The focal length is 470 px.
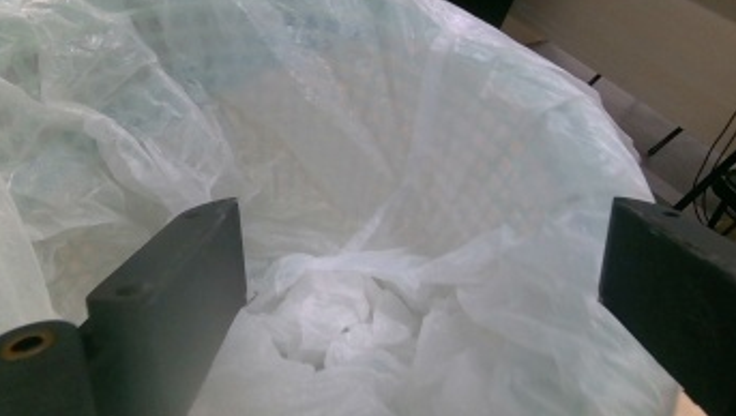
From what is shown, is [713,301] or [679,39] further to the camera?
[679,39]

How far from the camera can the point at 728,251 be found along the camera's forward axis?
7.4cm

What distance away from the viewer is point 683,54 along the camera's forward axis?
1369 mm

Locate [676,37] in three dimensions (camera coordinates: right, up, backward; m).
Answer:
(0.942, 0.520, -1.369)

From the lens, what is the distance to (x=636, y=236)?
88 millimetres

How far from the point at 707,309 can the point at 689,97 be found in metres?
1.659

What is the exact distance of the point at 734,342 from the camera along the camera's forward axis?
68 mm

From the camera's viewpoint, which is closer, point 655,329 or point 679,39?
point 655,329

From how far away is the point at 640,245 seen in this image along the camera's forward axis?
0.087 m

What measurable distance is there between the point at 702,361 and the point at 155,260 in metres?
0.090

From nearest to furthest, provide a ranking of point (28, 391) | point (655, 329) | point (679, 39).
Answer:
point (28, 391) < point (655, 329) < point (679, 39)

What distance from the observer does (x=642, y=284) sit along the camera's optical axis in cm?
8.7

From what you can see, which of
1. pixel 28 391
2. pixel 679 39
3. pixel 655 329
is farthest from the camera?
pixel 679 39

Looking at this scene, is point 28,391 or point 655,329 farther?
point 655,329

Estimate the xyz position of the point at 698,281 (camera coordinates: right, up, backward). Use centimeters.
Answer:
(5.4, -1.2, -7.4)

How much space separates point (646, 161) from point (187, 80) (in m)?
1.858

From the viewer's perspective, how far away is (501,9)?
58.50 inches

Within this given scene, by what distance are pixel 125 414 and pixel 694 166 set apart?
81.50 inches

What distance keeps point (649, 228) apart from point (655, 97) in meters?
1.696

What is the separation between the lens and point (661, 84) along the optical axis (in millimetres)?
1450

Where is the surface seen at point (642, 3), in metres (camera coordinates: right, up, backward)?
(0.863, 0.644, -1.411)

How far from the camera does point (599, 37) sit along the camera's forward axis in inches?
61.66
